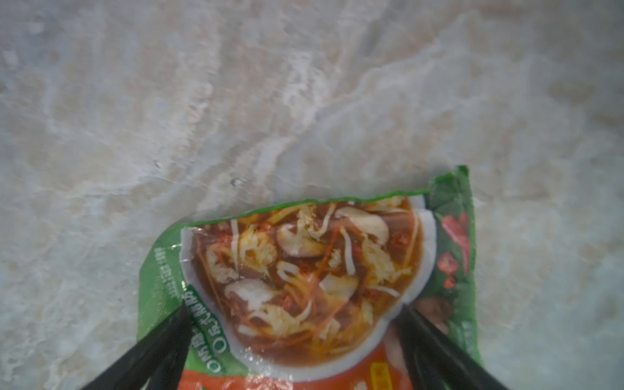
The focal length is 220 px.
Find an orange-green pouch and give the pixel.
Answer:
[304,270]

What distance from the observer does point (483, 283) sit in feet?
0.318

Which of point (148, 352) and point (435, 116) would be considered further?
point (435, 116)

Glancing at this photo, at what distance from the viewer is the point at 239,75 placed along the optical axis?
0.084m

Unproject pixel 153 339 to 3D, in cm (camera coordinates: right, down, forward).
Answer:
(-4.4, 4.2, 6.7)

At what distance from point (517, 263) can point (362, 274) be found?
0.237 feet

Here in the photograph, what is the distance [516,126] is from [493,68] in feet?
0.075

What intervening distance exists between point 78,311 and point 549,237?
214 millimetres

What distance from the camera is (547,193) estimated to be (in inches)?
3.52

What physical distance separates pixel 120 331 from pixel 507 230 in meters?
0.181

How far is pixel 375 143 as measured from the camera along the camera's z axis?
87 mm

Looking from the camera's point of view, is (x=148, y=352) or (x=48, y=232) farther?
(x=48, y=232)

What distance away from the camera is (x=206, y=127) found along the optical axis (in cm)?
8.8

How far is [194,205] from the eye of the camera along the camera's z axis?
9.4 centimetres

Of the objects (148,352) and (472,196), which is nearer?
(148,352)

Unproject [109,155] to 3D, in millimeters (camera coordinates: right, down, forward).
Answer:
(-77, -16, 91)

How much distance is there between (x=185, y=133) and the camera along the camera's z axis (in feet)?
0.290

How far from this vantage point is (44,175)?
0.305 feet
